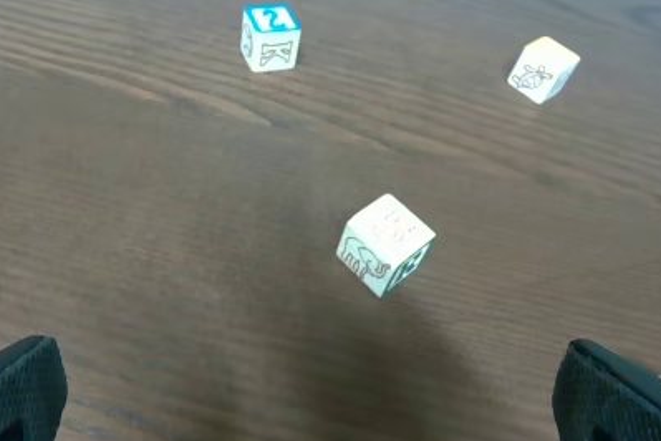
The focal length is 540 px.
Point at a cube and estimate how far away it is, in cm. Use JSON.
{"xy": [385, 244], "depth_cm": 23.4}
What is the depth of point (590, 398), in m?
0.084
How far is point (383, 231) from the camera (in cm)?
23.9
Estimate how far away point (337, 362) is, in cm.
22.7
